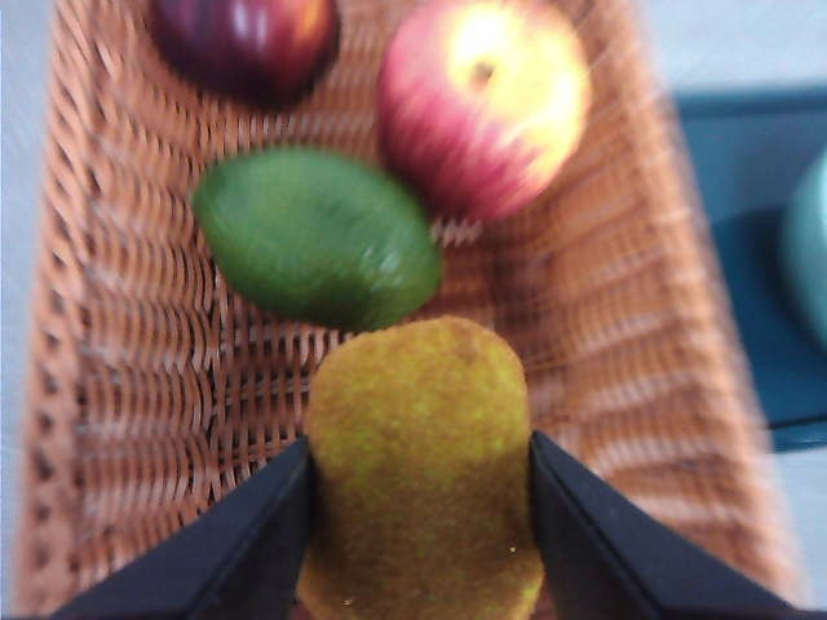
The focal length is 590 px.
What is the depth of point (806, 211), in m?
0.248
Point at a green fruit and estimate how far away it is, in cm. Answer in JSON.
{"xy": [318, 235], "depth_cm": 17.7}
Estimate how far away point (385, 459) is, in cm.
10.8
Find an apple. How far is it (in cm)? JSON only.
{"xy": [485, 101], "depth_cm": 18.0}
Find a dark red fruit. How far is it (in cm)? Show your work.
Position in the image: (246, 39)
Opposite edges: (163, 53), (336, 53)
Apparent span = 336 - 163 = 173 px
Actual span ~ 6.2 cm
Depth = focal length * actual span / apparent span = 590 * 6.2 / 173 = 21.1 cm
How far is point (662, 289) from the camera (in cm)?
18.8
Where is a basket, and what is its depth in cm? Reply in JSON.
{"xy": [115, 388], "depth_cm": 16.8}
